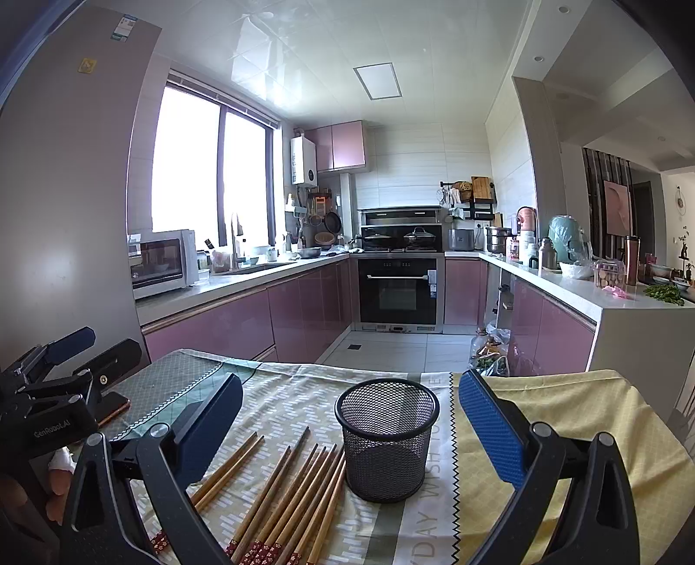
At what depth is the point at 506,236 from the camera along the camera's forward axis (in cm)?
182.2

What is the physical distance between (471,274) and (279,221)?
1904mm

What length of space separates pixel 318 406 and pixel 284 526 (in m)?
0.20

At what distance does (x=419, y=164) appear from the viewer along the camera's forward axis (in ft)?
8.71

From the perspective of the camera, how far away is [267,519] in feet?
0.58

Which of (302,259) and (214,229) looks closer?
(214,229)

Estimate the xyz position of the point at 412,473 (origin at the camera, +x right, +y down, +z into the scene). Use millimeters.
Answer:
(57, 154, 197)

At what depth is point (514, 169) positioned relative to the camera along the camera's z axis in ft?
5.63

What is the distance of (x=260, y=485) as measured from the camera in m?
0.22

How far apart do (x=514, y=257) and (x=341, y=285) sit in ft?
5.10

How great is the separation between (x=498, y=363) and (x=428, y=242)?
1.56 metres

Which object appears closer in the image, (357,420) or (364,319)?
(357,420)

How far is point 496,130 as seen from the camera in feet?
6.32

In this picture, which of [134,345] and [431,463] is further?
[431,463]

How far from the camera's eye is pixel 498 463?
0.07 m

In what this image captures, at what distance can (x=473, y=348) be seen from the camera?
5.476ft

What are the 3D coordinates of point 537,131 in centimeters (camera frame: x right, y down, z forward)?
(133.2, -119.4, 123.4)
